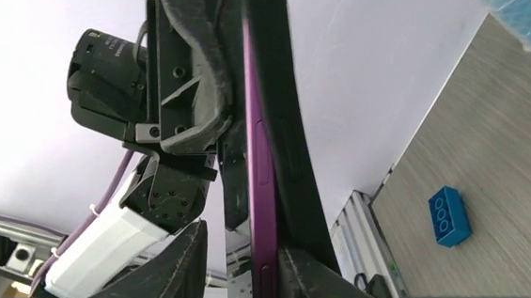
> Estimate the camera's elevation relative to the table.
It's 31.7cm up.
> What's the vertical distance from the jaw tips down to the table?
The tips are 29.2cm up.
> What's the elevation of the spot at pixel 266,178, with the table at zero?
It's 29.4cm up.
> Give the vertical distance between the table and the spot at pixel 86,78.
It's 39.8cm up.
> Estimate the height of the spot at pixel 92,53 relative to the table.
Its height is 40.0cm.
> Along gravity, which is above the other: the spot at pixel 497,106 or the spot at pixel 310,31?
It's the spot at pixel 310,31.
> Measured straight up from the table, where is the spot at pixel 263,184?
It's 29.4cm up.
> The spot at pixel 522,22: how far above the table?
It's 4.9cm up.
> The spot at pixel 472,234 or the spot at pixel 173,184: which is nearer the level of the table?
The spot at pixel 472,234 is lower.
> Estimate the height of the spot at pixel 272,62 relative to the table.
It's 30.2cm up.
